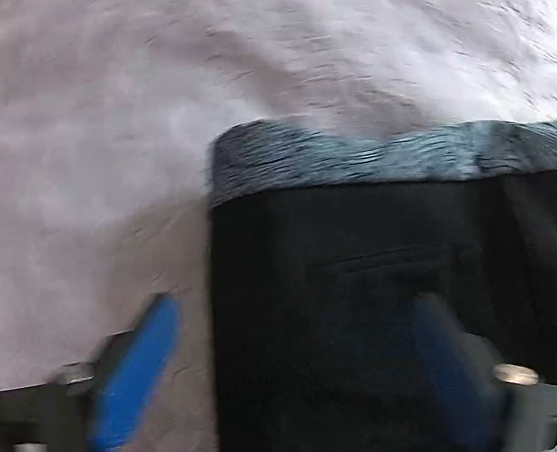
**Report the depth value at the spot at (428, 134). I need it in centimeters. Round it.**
18

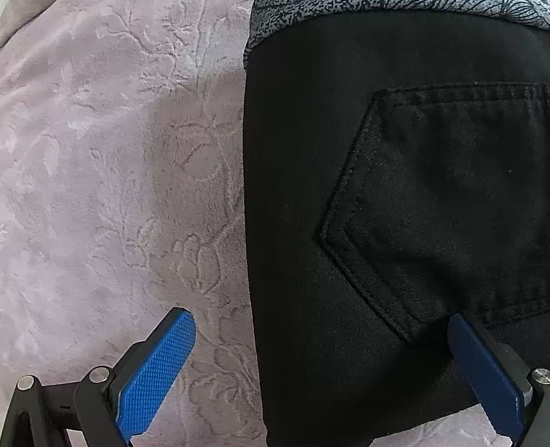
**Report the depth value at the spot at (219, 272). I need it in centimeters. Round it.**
15

